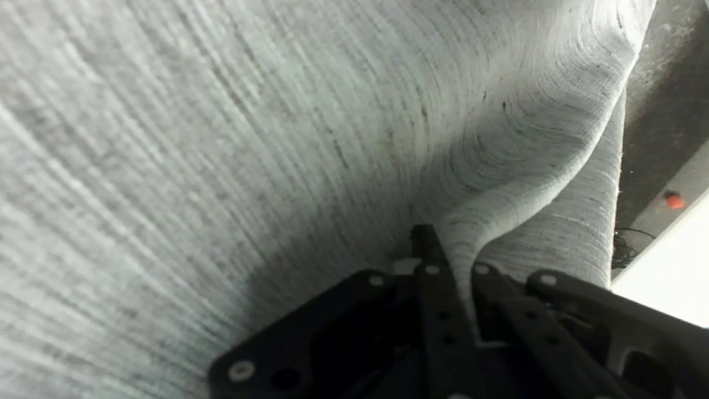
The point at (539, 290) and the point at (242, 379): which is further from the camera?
the point at (539, 290)
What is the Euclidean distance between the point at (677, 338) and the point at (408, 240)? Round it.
approximately 9 centimetres
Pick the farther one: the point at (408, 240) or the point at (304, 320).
the point at (408, 240)
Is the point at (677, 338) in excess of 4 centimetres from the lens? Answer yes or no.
yes
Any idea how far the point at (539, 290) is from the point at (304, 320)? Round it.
approximately 7 centimetres
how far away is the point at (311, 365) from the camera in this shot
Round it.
approximately 9 centimetres
